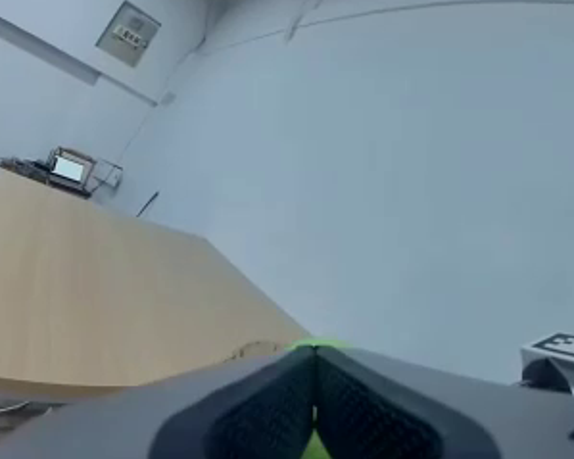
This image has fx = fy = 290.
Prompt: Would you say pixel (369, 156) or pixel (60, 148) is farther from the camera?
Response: pixel (60, 148)

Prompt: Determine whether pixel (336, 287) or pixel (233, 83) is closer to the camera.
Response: pixel (336, 287)

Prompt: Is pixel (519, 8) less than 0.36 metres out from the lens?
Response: no

